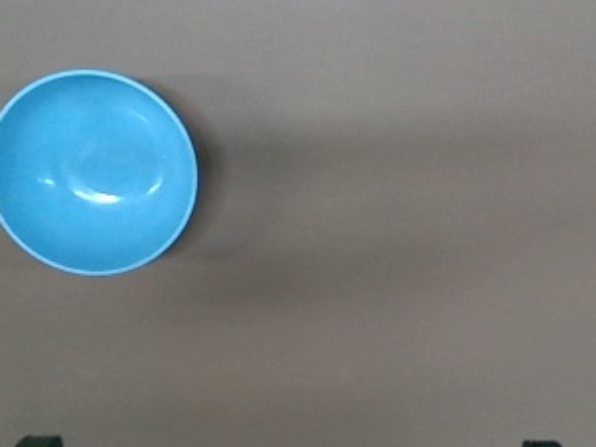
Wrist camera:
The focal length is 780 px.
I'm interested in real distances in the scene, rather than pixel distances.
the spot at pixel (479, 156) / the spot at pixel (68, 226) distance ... 29.1 centimeters
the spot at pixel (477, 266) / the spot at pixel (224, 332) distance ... 19.5 centimeters
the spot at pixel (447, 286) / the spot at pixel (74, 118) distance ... 29.2 centimeters
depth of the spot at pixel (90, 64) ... 53.4 centimeters
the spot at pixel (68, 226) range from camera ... 54.1 centimeters
